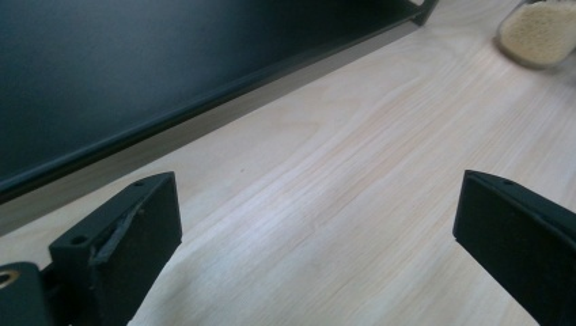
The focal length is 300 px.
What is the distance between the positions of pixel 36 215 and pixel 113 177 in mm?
31

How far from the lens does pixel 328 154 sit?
16.6 centimetres

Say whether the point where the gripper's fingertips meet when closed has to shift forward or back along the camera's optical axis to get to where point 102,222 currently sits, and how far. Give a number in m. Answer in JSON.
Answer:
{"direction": "back", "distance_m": 0.047}

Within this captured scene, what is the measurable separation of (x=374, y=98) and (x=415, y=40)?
0.330 ft

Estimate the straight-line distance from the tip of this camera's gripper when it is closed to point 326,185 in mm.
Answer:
43

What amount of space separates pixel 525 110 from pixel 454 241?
0.143 metres

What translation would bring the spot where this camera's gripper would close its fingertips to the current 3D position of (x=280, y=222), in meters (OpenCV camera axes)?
(-0.013, 0.020, 0.026)

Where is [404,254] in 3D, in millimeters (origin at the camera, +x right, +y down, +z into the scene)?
(55, 44, 141)

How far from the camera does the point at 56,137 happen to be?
0.132 m

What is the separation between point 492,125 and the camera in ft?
0.667

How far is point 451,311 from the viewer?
0.415 ft

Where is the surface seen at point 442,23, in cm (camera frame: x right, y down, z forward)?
(15.1, -13.7, 28.7)

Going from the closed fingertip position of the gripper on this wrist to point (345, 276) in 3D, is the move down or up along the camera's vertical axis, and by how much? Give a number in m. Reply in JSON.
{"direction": "down", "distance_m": 0.043}

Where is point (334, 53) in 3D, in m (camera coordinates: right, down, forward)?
(0.033, -0.078, 0.210)

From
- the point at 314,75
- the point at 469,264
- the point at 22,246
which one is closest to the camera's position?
the point at 22,246

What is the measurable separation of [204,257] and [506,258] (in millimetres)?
104

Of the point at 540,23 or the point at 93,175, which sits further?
the point at 540,23

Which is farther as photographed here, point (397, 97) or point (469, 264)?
point (397, 97)

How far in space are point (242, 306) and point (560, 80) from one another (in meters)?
0.322

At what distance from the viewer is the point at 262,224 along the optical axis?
137 millimetres

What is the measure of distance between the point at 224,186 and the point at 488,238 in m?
0.107

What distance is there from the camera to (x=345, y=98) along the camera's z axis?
0.194 metres

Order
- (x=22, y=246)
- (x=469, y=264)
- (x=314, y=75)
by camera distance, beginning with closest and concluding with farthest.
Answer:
1. (x=22, y=246)
2. (x=469, y=264)
3. (x=314, y=75)

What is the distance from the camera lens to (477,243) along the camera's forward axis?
0.288 feet

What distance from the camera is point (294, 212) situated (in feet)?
0.471

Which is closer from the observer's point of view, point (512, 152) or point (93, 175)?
point (93, 175)

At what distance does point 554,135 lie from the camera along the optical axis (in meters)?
0.208
